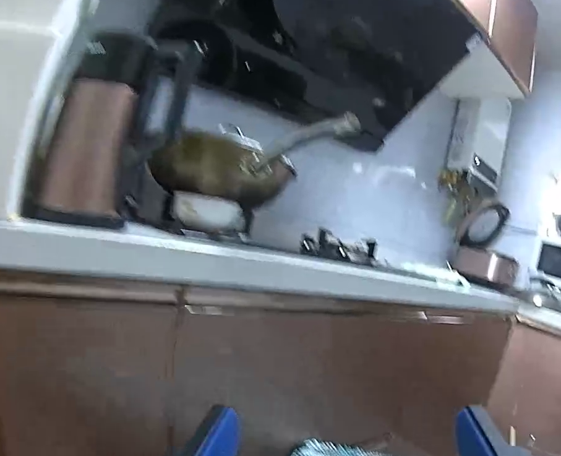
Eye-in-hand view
Q: Is point x=224, y=150 located more distant from the camera compared to point x=545, y=374? Reply YES or NO.
A: NO
Q: Say which is nearer to the lens: point x=238, y=273 or point x=250, y=61.
A: Point x=238, y=273
Q: Point x=320, y=68 is how far from the camera?
A: Approx. 101.1 cm
Q: Give the depth of point x=481, y=296 relative to the camera.
A: Approx. 94.0 cm
Q: What's the as-the-crow-flies distance from point x=224, y=150 to point x=481, y=296?
A: Approx. 78.0 cm
Q: What is the Euclidean distance between point x=238, y=273 and point x=110, y=171?
A: Approx. 22.4 cm
